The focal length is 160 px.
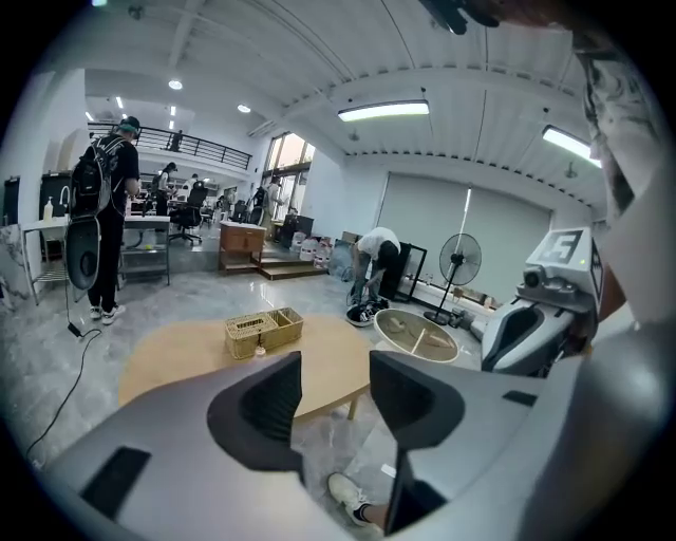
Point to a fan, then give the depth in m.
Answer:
(461, 260), 2.287 m

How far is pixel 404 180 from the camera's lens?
3362mm

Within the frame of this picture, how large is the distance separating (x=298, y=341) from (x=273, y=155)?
28.030 ft

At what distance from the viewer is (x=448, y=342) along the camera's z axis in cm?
103.6

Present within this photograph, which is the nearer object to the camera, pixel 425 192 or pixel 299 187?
pixel 425 192

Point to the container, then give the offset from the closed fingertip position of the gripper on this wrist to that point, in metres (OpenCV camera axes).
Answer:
[249, 336], offset (-0.341, 0.191, 0.414)

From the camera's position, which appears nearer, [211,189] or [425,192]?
[425,192]

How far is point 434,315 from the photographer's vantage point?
263.2cm

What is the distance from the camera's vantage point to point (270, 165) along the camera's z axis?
636.0 centimetres

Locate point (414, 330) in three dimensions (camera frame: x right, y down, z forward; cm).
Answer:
(65.4, 51.7, 126.6)

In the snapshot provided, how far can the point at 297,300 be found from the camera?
2.146m

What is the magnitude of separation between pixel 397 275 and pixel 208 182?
10676 mm

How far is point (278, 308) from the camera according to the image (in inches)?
72.46

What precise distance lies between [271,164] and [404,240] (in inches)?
271.42

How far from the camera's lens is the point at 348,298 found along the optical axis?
2.650 metres

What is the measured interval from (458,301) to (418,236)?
5.397ft

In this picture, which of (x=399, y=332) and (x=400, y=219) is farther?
(x=400, y=219)

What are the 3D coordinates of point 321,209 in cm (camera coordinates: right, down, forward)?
(-52.0, -180.3, 450.0)

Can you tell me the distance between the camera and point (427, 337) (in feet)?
3.919
